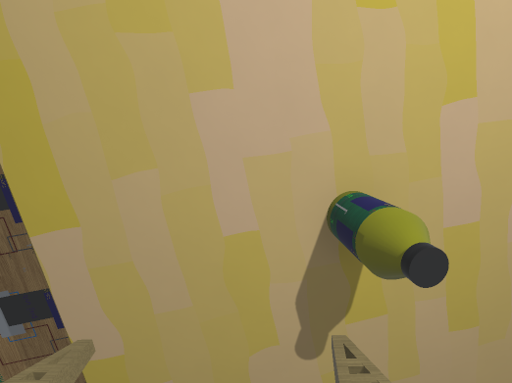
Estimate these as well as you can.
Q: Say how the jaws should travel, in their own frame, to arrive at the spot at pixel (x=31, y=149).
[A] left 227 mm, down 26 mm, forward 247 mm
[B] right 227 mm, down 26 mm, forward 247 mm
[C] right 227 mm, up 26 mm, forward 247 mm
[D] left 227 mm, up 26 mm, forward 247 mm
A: [D]
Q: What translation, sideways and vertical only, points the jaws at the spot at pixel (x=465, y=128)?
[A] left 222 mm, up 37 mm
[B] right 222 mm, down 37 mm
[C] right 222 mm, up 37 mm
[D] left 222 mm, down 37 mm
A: [C]
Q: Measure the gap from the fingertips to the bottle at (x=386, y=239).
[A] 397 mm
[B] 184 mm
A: [B]
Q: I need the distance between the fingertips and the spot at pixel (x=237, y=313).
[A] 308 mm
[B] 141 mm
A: [A]
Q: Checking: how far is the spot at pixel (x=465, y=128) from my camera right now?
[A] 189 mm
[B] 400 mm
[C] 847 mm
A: [B]
